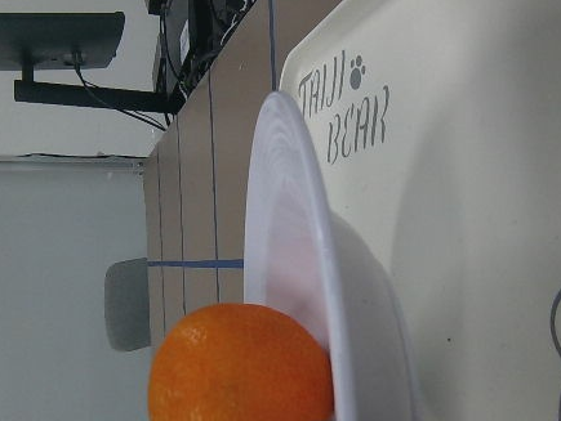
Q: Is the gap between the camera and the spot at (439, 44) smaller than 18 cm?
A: No.
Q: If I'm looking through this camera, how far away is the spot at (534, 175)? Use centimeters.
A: About 22.0 cm from the camera.
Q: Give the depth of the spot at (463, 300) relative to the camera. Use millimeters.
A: Maybe 259 mm.
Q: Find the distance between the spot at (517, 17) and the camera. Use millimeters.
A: 231 mm.
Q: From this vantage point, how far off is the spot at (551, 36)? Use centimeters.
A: It's about 21.5 cm away.
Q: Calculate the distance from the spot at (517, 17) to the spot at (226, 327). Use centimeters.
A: 16.3 cm
